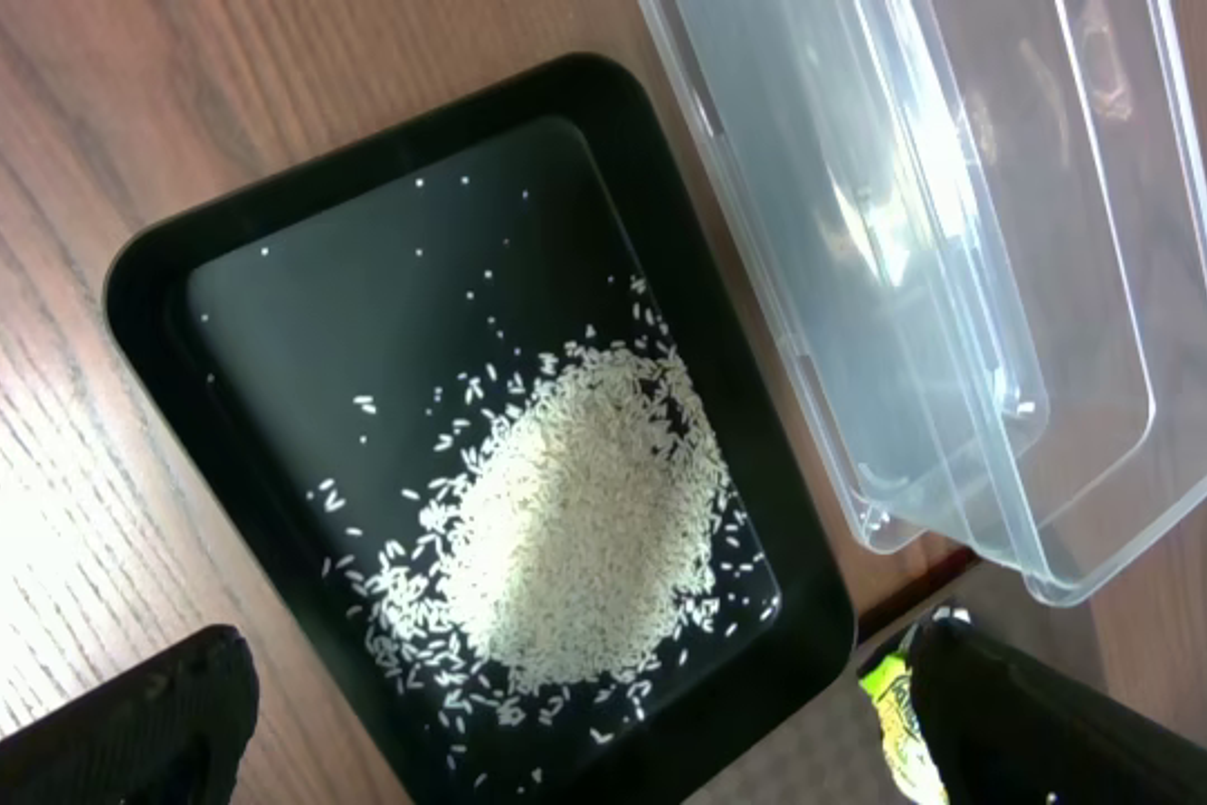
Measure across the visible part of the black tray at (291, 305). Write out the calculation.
True span ≈ 20.8 cm
Edge pixels: (269, 572), (756, 373)
Apparent span = √((756 − 269)² + (572 − 373)²) = 526 px
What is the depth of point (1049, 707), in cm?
6.6
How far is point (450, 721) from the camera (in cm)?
28.8
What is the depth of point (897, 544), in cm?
36.1
